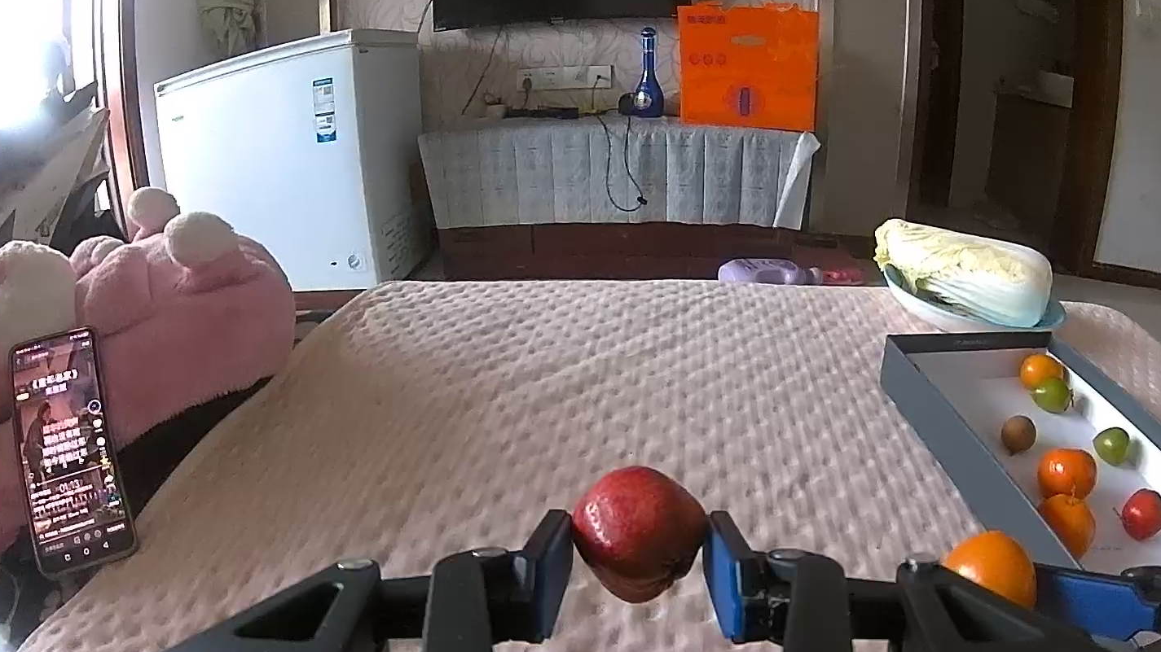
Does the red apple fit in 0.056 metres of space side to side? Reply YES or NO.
YES
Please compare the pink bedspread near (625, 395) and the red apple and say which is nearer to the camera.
red apple
